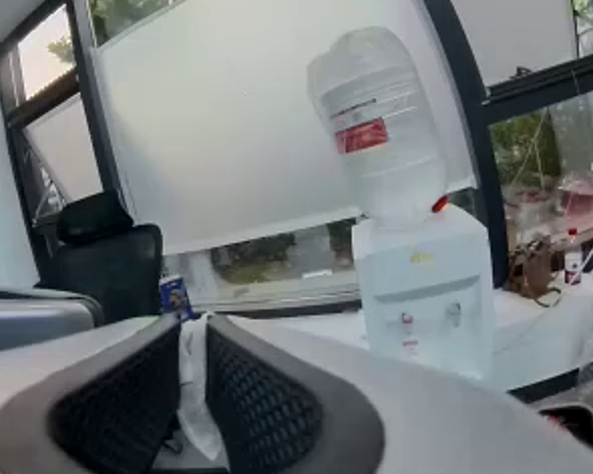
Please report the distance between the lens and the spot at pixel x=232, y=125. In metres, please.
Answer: 1.28
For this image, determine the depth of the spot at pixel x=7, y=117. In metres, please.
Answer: 1.38
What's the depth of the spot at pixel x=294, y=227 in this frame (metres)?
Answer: 1.38
